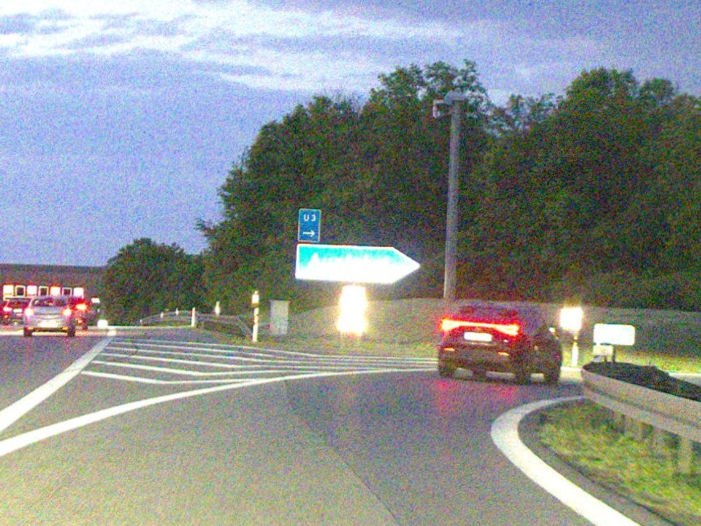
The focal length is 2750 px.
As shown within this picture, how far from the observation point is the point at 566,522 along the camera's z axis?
1817 cm

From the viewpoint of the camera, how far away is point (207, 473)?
72.4ft

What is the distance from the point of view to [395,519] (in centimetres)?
1794

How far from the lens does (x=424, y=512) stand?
1837cm

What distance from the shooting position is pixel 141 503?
1865cm

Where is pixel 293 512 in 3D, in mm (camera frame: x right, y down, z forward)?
(-377, 1632, 18094)

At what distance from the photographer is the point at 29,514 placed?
17515 mm

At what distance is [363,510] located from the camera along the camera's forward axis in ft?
60.8

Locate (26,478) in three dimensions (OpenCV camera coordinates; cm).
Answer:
(-246, 163, 2085)

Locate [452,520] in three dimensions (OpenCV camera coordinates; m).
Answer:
(0.66, 1.67, 18.03)

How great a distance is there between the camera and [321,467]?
74.7 ft

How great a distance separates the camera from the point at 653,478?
76.6ft

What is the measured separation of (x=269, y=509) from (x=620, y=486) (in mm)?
4220
